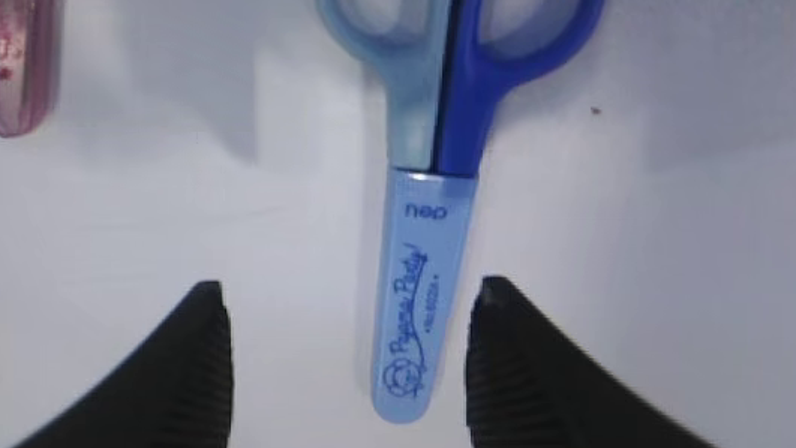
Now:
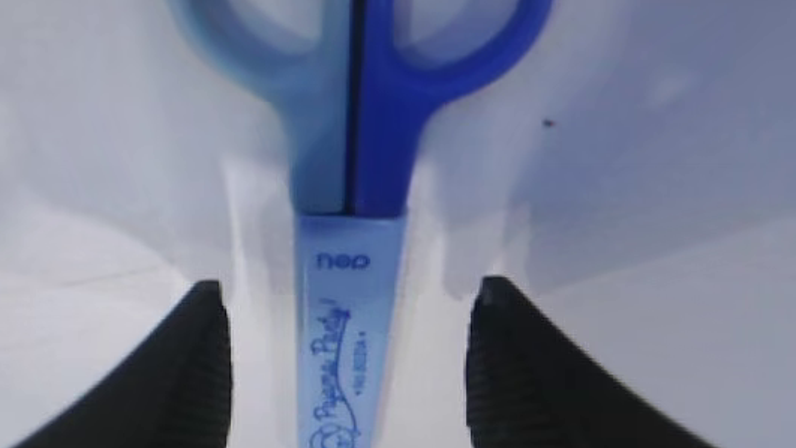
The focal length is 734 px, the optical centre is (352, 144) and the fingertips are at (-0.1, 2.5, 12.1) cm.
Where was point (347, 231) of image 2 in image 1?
[431, 186]
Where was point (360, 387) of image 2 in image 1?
[430, 325]
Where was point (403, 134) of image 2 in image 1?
[480, 111]
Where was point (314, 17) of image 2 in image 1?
[421, 16]
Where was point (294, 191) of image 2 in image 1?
[392, 150]
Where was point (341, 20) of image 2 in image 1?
[441, 19]
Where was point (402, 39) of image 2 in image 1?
[485, 37]
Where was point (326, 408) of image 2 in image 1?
[400, 343]
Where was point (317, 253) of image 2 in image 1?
[406, 203]
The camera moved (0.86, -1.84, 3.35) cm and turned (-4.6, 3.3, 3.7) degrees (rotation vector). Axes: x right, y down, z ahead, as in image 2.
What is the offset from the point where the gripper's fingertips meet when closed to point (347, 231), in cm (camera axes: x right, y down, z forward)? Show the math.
Match in image 1: (431, 186)
Lens distortion: small
Without the rotation = (431, 186) rotated by (4.6, -3.3, -3.7) degrees = (389, 123)
Disparity in y = 123 - 231 = -108 px
Pixels from centre = 123 - 144 = -21 px
Depth = (focal length · move down - pixels from centre · move ahead) / disparity = (734 · (-1.84) - (-21) · 3.35) / (-108) = (-1350.56 - (-70.35)) / (-108) = -1280.21 / (-108) = 11.9 cm
Right of the camera = (x - centre x) · depth / focal length = (347 - 352) · 11.9 / 734 = -0.1 cm
Down from the camera = (y - centre y) · depth / focal length = (231 - 144) · 11.9 / 734 = 1.4 cm
From the fingertips = (right, down, depth) - fingertips = (-0.1, 1.4, 11.9) - (-0.1, 2.5, 12.1) = (0.0, -1.1, -0.2) cm
Between the fingers? maybe
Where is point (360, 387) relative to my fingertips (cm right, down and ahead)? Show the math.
Match in image 1: (430, 325)
Lens distortion: small
Without the rotation = (430, 325) rotated by (4.6, -3.3, -3.7) degrees = (396, 259)
Disparity in y = 259 - 387 = -128 px
Pixels from centre = 259 - 144 = 115 px
Depth = (focal length · move down - pixels from centre · move ahead) / disparity = (734 · (-1.84) - 115 · 3.35) / (-128) = (-1350.56 - 385.25) / (-128) = -1735.81 / (-128) = 13.6 cm
Right of the camera = (x - centre x) · depth / focal length = (360 - 352) · 13.6 / 734 = 0.1 cm
Down from the camera = (y - centre y) · depth / focal length = (387 - 144) · 13.6 / 734 = 4.5 cm
From the fingertips = (right, down, depth) - fingertips = (0.1, 4.5, 13.6) - (-0.1, 2.5, 12.1) = (0.2, 2.0, 1.5) cm
Between the fingers? no
